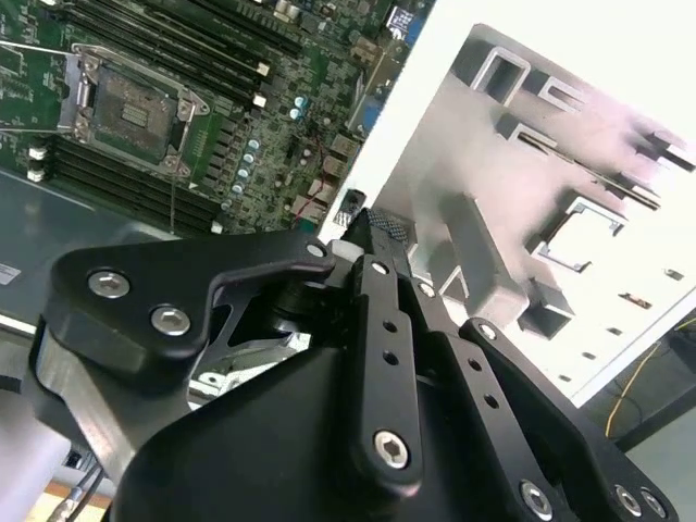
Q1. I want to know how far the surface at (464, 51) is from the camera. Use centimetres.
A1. 30.9 cm

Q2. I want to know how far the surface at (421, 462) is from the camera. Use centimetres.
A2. 6.5 cm

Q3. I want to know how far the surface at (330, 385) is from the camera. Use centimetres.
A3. 8.2 cm

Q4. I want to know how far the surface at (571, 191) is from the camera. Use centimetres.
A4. 36.3 cm

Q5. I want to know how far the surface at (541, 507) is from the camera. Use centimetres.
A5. 6.6 cm

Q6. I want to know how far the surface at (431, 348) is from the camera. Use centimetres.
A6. 10.5 cm

